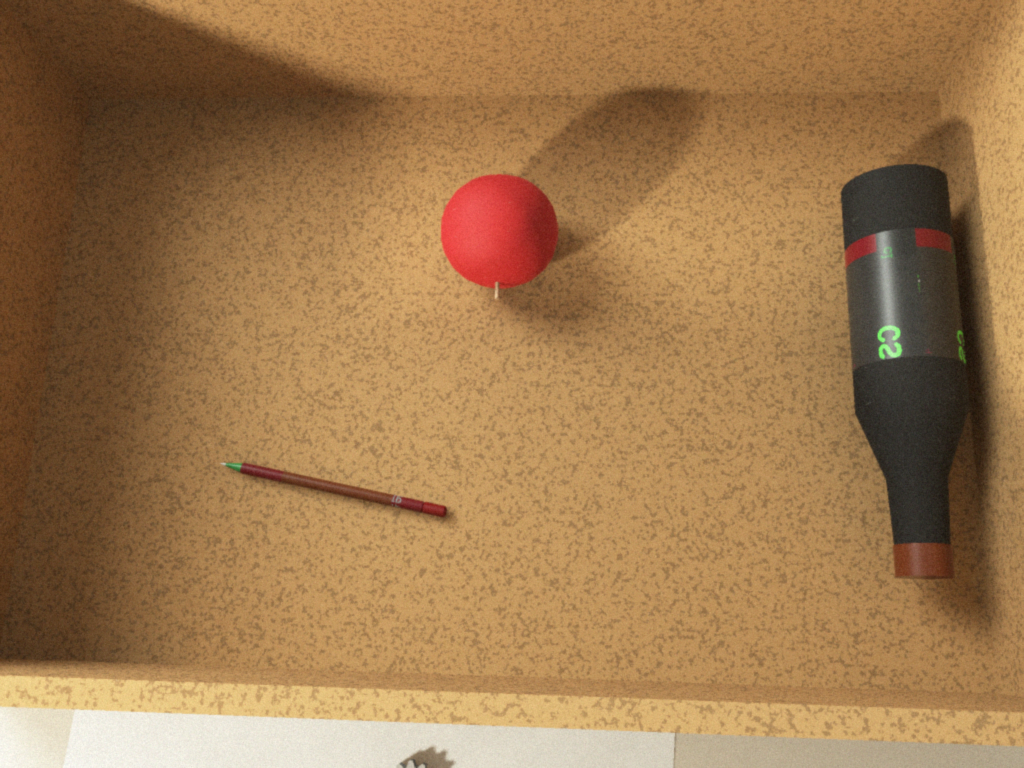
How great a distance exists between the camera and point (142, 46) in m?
0.595

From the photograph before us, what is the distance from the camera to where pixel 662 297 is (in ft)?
1.939

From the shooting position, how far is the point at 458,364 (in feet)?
1.930

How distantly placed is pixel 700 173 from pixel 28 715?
0.529 meters

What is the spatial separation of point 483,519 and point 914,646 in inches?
10.01

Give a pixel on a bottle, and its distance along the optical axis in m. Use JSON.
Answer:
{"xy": [907, 351], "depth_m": 0.512}

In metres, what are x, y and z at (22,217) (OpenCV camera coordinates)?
(-0.301, -0.102, 0.578)

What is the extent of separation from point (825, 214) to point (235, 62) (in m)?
0.392

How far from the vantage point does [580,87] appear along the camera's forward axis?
62.4 centimetres

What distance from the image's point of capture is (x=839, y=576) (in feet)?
1.771

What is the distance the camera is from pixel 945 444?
0.507 m

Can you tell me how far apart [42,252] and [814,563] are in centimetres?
51.4

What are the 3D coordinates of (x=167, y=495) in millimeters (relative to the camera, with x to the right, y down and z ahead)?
(-212, 69, 579)

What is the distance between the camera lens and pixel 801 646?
1.743ft

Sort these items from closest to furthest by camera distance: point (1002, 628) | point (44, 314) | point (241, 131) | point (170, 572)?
1. point (1002, 628)
2. point (170, 572)
3. point (44, 314)
4. point (241, 131)

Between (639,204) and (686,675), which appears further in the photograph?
(639,204)

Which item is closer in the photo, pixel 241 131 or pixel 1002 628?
pixel 1002 628

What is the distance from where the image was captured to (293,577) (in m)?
0.560
